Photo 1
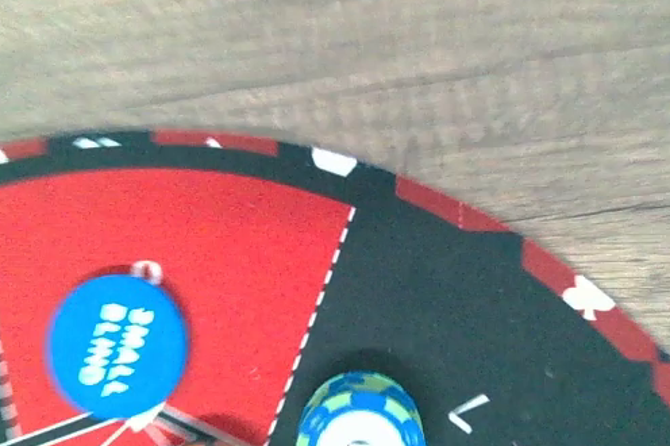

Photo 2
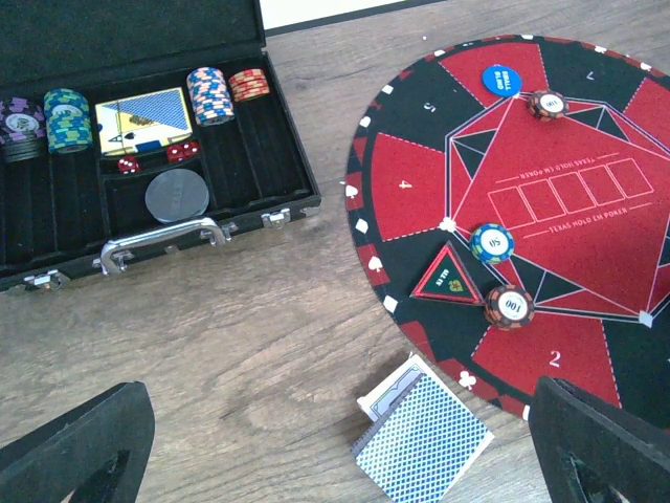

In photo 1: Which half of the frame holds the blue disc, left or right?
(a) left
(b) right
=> a
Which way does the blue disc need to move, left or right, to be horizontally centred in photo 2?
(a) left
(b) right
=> a
